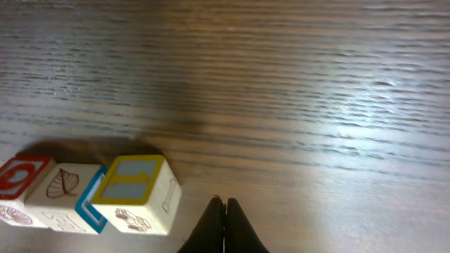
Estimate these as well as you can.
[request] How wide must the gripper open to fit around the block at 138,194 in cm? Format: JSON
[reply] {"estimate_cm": 4.4}
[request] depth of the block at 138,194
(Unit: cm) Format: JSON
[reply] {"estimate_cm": 10.7}
